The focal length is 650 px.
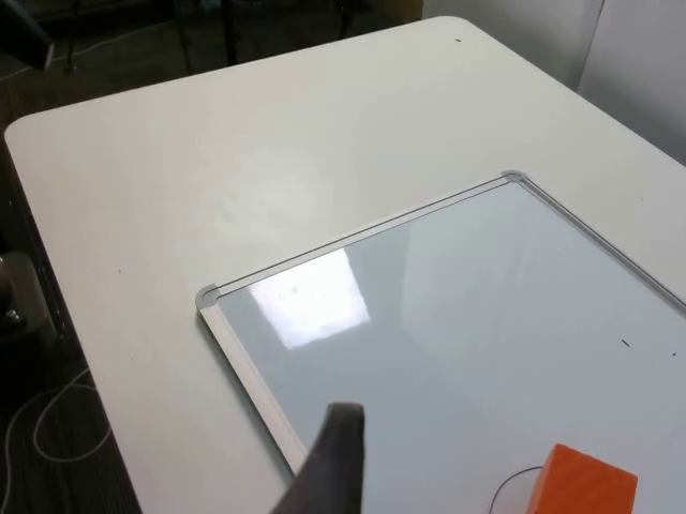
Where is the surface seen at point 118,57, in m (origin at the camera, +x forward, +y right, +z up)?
(2.344, -0.795, 0.779)

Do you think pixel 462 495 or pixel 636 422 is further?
pixel 636 422

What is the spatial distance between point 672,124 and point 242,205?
55.3cm

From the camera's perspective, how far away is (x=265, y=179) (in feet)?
2.397

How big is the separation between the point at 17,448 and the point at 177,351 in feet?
3.193

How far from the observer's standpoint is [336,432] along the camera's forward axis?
0.103m

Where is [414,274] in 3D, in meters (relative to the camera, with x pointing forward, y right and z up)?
(0.628, 0.069, 0.001)

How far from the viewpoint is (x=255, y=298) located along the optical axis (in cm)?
60.0

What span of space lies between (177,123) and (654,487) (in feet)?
2.086

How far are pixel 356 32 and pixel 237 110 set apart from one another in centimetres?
150.1

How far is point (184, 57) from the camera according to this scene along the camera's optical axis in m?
2.133

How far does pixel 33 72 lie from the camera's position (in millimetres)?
2252

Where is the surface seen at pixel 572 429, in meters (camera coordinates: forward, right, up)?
(0.514, 0.180, -0.120)

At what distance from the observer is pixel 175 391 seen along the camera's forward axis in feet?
1.751

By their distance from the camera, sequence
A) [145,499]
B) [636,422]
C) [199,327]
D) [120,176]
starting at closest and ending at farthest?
[145,499], [636,422], [199,327], [120,176]

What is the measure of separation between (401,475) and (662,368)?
250 mm

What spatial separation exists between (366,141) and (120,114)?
305 mm

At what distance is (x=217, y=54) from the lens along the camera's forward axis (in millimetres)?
2325

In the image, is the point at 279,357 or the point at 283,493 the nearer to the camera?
the point at 283,493

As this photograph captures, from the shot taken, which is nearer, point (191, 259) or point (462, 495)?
point (462, 495)

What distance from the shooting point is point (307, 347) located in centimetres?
56.2

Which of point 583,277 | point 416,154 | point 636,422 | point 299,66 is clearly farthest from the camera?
point 299,66

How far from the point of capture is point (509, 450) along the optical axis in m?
0.500
